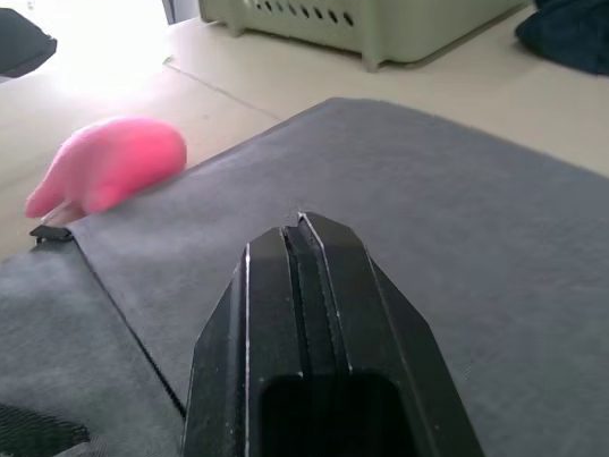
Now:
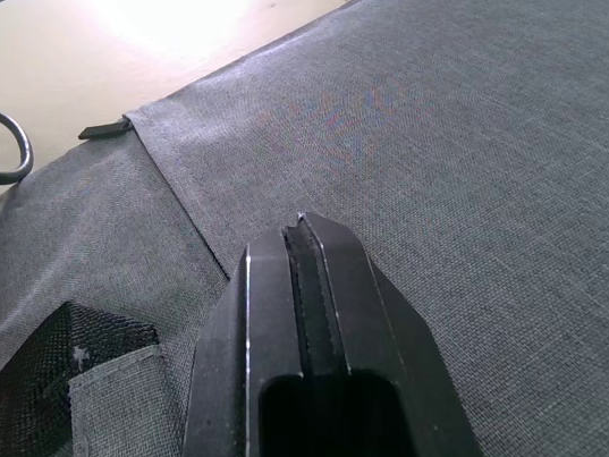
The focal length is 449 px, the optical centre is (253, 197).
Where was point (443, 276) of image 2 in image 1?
hidden
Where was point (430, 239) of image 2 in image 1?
hidden
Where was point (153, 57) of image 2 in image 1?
hidden
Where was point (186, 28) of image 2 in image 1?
hidden
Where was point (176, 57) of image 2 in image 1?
hidden
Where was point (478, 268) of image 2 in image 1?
hidden
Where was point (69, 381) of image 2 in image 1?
out of view
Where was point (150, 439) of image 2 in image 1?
out of view
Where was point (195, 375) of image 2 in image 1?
on the gripper
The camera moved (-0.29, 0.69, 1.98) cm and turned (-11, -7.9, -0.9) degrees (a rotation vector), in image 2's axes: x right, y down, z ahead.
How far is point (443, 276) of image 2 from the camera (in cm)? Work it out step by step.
Match in image 1: hidden, so can't triangulate
Depth by eye ≈ 9.7 cm
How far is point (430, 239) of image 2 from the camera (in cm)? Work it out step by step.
Match in image 1: hidden, so can't triangulate
Depth by eye ≈ 10.4 cm
